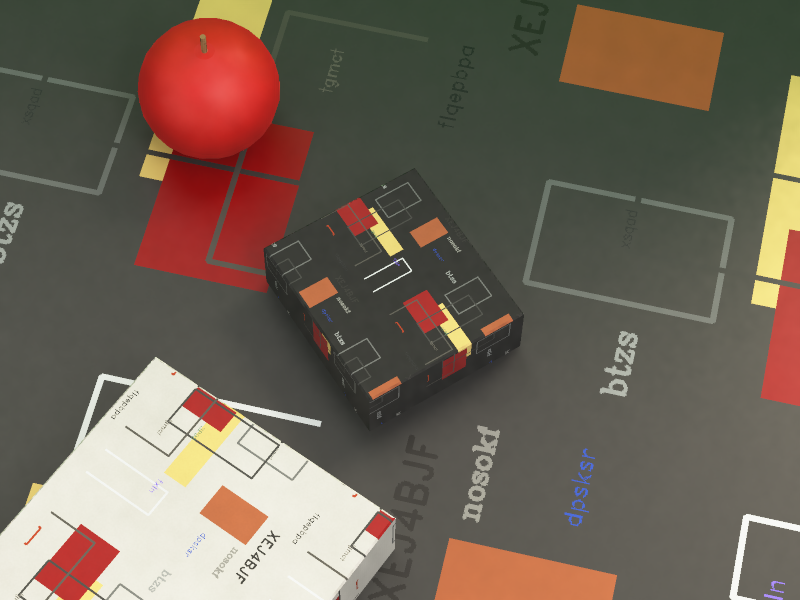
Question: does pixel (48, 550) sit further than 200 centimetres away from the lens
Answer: No.

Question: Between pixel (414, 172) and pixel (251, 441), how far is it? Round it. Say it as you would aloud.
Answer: Fourteen centimetres.

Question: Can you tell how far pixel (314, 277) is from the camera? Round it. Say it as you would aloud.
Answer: Eighty-six centimetres.

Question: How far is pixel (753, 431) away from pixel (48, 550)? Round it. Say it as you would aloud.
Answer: Twenty-nine centimetres.

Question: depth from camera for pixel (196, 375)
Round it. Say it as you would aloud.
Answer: Eighty-seven centimetres.

